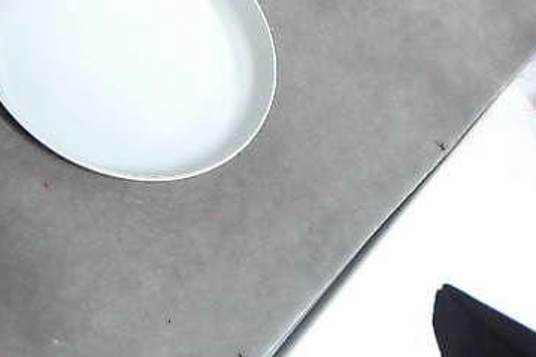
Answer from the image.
is it lined up with the plate near (123, 39) within 0.8 in or not
No.
Advance the TCP 26 in along its approach direction: would it remain short of the plate near (123, 39)?
No.
